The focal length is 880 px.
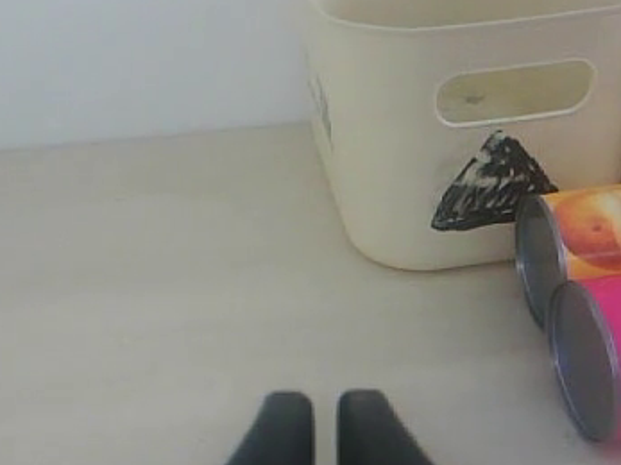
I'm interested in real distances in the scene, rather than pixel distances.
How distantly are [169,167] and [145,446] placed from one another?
0.29 meters

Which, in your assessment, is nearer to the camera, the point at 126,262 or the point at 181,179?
the point at 126,262

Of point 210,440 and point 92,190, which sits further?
point 92,190

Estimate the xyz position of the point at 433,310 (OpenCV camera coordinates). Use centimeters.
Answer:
(6.6, 4.1, 46.5)

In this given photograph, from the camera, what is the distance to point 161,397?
0.42 metres

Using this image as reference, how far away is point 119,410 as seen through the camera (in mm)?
411

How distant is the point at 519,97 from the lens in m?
0.67

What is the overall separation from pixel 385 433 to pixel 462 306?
14.63 inches

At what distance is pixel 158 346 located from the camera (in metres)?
0.45

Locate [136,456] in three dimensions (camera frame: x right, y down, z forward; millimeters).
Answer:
(-75, 98, 384)

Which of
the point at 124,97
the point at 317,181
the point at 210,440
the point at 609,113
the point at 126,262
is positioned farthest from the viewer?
the point at 124,97

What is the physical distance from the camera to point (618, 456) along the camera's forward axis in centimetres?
36.6

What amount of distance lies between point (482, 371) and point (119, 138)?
0.38 metres

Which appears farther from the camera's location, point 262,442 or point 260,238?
point 260,238

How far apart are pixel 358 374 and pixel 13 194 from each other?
0.31 metres

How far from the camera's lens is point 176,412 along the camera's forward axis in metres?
0.41

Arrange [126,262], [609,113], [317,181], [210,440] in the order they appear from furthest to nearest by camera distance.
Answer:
[317,181]
[126,262]
[609,113]
[210,440]

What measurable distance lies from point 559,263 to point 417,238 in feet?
0.31

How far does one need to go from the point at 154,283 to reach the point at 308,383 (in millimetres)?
130

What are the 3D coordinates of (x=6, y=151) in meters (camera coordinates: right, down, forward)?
(-0.231, -0.062, 0.678)

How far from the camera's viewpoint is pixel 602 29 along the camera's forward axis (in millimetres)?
418

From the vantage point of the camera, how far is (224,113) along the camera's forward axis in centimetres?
68.6

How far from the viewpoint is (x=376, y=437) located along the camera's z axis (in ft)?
0.33
